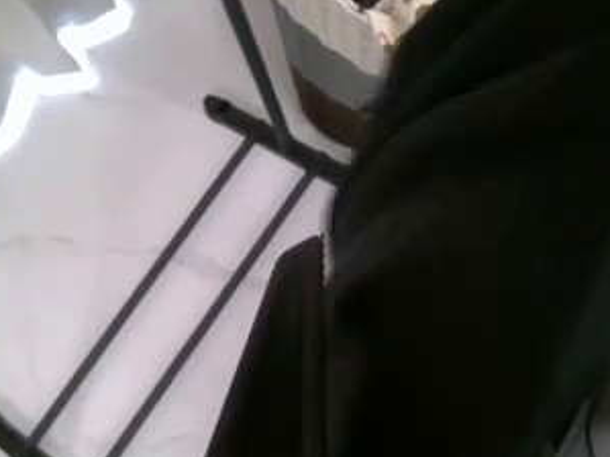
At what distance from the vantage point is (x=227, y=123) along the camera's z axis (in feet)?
4.193

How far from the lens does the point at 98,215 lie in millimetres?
1262

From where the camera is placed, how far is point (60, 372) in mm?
1147

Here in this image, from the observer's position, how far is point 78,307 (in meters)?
1.193

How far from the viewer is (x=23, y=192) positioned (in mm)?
1306

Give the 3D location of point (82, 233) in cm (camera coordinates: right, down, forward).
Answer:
(-41.9, 1.2, 125.1)

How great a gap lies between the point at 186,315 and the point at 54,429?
299mm

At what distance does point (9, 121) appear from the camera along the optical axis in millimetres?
1372

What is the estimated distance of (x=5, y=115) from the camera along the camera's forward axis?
54.30 inches

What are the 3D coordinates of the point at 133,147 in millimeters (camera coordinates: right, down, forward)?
(-334, -154, 1309)

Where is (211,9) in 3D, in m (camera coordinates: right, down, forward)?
(-0.193, -0.450, 1.409)

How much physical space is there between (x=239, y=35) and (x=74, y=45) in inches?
24.93

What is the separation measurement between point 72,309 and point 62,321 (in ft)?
0.093

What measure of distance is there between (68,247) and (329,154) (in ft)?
1.700

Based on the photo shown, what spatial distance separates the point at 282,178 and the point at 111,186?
0.336m

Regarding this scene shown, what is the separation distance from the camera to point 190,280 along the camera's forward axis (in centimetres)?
117.6

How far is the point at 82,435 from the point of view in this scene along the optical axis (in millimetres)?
1097

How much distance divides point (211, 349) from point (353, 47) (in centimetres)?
55.0
